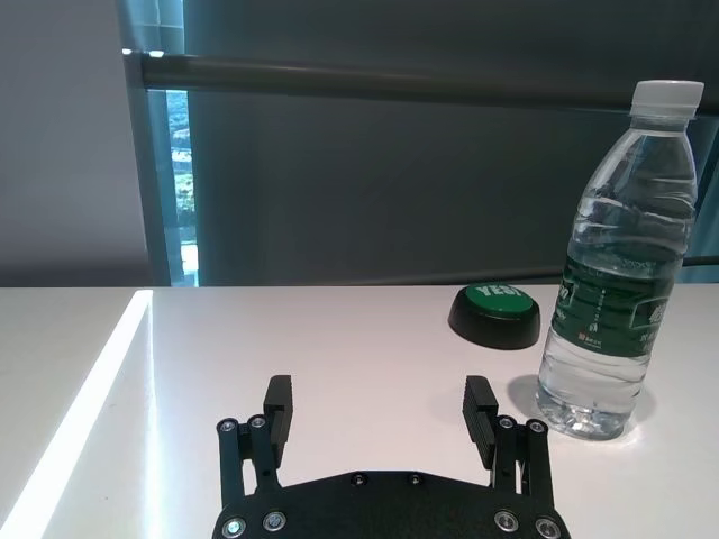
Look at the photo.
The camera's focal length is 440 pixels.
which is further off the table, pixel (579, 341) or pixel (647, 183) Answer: pixel (647, 183)
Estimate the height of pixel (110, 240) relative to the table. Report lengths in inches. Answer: approx. 1.6 inches
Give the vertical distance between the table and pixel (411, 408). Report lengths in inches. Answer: approx. 0.0 inches
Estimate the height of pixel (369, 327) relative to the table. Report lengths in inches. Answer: approx. 0.0 inches
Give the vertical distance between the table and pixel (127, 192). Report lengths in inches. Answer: approx. 3.8 inches
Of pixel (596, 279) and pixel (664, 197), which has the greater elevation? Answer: pixel (664, 197)
